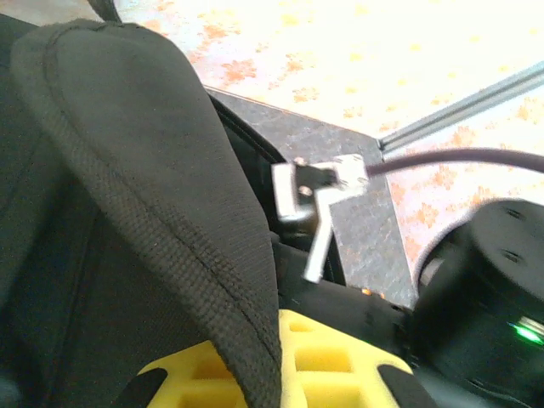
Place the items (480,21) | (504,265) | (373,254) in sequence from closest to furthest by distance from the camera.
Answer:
(504,265) → (480,21) → (373,254)

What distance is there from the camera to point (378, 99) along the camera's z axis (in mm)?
655

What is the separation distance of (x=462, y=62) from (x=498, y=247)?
1.933 ft

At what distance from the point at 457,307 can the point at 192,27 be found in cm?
41.5

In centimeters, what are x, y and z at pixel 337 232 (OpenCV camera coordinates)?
(12.6, 5.0, 60.1)

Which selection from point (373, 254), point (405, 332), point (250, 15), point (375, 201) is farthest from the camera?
point (375, 201)

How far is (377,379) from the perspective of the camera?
0.060 meters

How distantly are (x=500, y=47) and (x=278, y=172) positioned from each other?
0.564 m

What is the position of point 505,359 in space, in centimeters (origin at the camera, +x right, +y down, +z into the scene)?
(8.3, 5.4, 11.6)

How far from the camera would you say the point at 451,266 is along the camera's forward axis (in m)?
0.126

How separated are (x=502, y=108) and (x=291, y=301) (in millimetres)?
730

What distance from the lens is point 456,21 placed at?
1.557 feet

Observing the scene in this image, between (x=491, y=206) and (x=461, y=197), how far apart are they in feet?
2.242

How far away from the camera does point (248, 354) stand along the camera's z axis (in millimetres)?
60

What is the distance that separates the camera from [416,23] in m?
0.464

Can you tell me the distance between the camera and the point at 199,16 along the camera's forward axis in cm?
39.4

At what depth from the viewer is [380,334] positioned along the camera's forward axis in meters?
0.160

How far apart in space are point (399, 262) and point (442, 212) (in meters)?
0.165

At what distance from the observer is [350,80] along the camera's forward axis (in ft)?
1.884

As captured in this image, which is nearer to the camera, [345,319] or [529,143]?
[345,319]

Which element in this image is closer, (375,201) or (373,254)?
(373,254)

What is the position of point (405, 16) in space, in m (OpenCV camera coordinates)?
(0.185, -0.254, 0.448)

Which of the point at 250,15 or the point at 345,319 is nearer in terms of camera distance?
the point at 345,319
